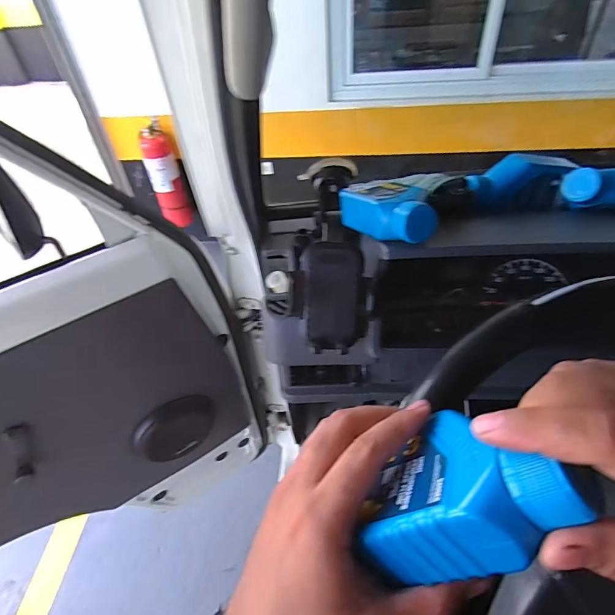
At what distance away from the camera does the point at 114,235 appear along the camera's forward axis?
57.4 centimetres

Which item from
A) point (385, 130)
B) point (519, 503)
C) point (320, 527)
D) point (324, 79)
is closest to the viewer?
point (519, 503)

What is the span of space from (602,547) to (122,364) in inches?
30.23

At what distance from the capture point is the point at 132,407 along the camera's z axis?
0.806m

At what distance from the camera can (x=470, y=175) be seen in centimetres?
51.4

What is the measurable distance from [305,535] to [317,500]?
0.65 inches

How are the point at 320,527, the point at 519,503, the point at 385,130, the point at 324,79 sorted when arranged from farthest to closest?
the point at 324,79 → the point at 385,130 → the point at 320,527 → the point at 519,503

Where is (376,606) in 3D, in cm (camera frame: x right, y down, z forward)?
(3.3, 14.2, 19.9)

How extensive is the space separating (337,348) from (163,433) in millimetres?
522

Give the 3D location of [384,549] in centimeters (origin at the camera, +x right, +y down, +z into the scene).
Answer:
(3.7, 11.6, 20.1)

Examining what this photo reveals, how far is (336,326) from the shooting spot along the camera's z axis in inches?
17.41

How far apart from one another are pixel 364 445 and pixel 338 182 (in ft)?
1.326

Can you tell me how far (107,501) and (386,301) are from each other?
2.344 feet

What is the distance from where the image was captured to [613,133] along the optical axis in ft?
1.727

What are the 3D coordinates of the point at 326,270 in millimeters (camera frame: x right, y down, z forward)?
(20, -38, 433)

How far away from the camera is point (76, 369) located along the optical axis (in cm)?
71.7

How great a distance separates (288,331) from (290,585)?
28.3 cm

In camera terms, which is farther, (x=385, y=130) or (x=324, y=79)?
(x=324, y=79)

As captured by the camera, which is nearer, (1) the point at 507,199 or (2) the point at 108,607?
(1) the point at 507,199

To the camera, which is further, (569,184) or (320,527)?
(569,184)

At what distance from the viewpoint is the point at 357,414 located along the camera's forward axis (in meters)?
0.243

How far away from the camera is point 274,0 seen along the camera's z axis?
2.030m

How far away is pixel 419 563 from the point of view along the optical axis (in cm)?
19.8
